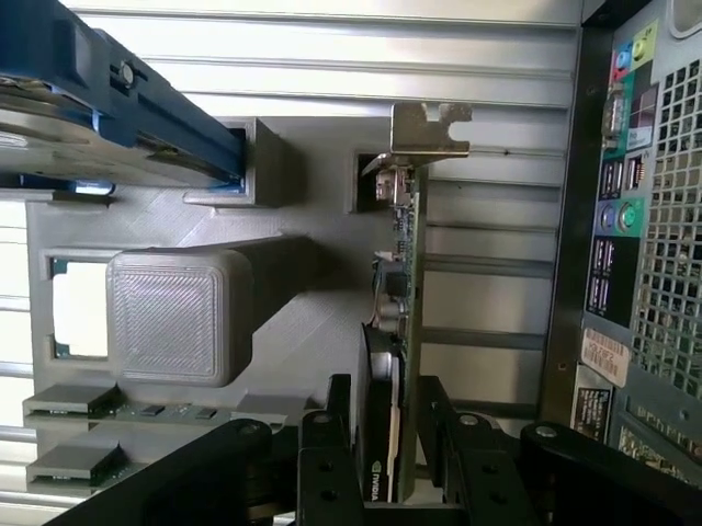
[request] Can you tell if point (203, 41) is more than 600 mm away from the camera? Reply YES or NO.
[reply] NO.
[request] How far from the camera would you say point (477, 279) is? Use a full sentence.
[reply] Point (477, 279) sits 231 mm from the camera.
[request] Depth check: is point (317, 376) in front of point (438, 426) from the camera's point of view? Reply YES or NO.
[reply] NO.
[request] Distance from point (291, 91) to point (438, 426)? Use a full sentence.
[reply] The estimated distance from point (291, 91) to point (438, 426) is 188 mm.
